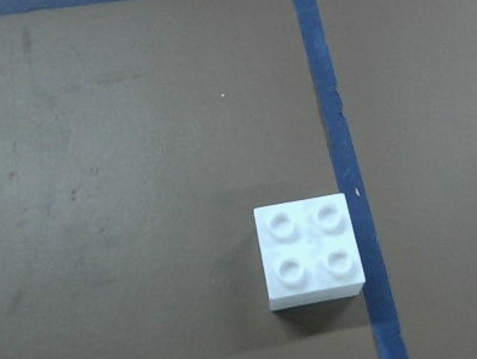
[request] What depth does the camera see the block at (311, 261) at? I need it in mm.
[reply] 183
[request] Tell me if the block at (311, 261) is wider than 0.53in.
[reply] Yes
